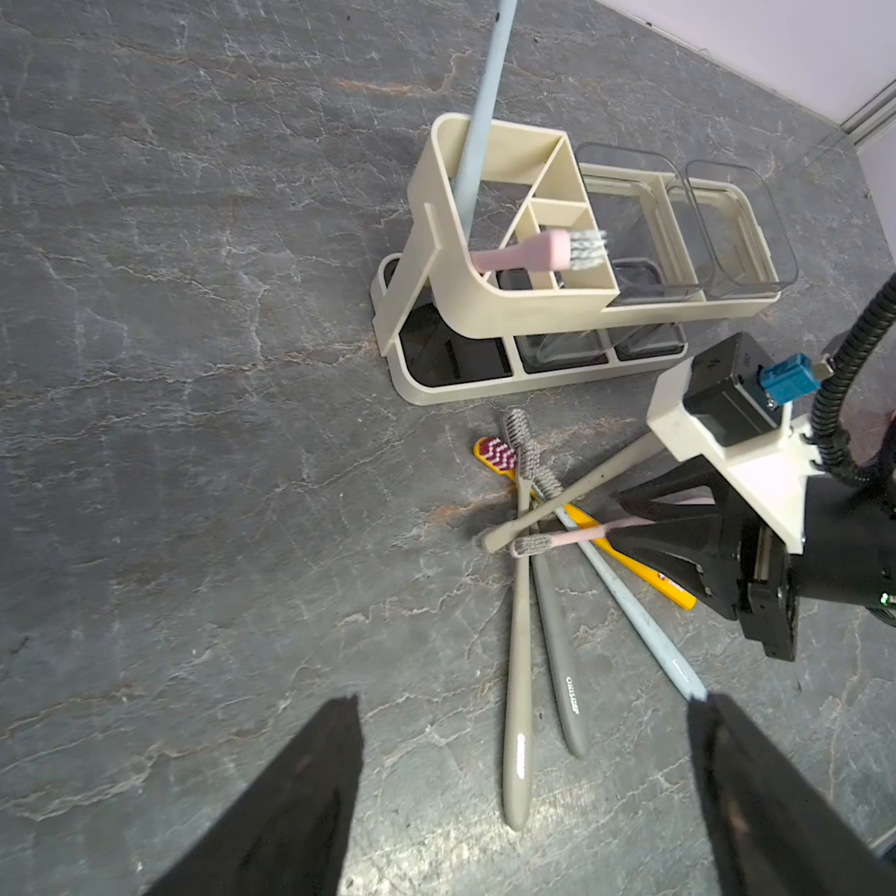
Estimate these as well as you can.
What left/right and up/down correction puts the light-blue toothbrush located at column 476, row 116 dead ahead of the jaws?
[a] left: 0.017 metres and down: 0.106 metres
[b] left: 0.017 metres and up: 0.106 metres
[b]
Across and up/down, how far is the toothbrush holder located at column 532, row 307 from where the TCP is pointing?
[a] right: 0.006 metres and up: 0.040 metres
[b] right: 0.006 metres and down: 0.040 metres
[a]
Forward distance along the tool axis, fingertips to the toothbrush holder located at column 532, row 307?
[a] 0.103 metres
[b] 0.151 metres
[b]
